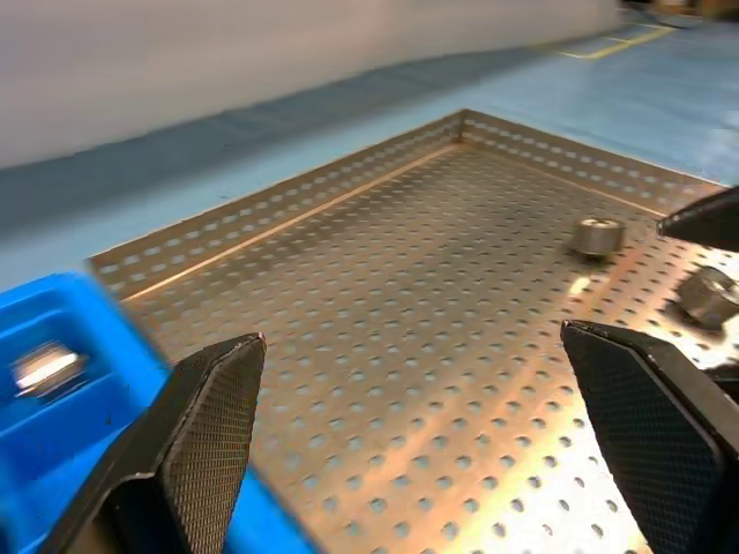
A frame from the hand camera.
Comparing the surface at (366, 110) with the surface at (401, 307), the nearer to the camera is the surface at (401, 307).
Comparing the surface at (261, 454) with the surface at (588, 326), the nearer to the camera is the surface at (588, 326).
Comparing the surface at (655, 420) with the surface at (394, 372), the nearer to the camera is the surface at (655, 420).
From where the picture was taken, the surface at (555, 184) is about 44cm away.
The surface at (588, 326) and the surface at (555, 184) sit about 38cm from each other.
